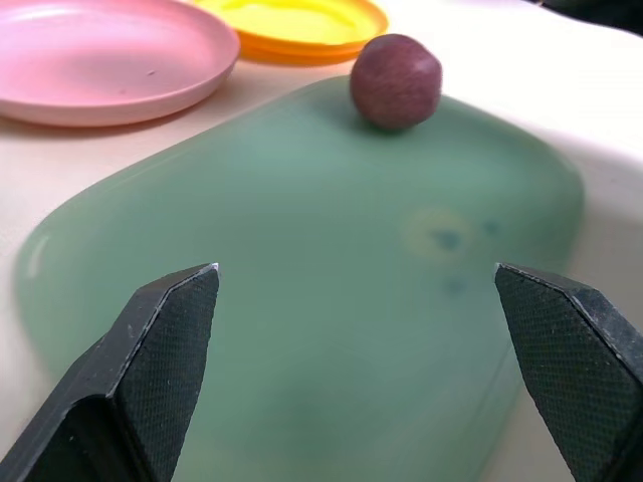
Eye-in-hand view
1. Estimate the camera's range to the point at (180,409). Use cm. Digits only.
7.4
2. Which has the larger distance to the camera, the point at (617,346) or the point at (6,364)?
point at (6,364)
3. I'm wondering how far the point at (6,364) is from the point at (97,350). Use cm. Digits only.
10.7
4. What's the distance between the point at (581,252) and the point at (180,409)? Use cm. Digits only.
21.8
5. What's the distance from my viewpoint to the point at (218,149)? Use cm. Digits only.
23.9
